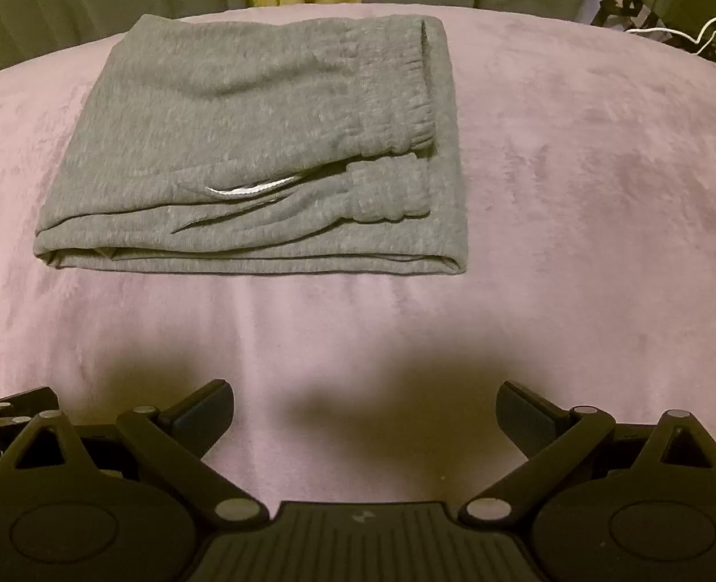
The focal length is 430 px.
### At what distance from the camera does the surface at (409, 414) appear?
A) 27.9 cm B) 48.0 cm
A)

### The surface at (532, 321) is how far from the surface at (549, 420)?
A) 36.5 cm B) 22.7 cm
B)

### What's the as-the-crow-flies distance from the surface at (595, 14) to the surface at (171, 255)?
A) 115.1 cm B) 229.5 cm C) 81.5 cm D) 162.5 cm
A)

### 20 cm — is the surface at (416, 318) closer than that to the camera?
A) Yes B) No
B)

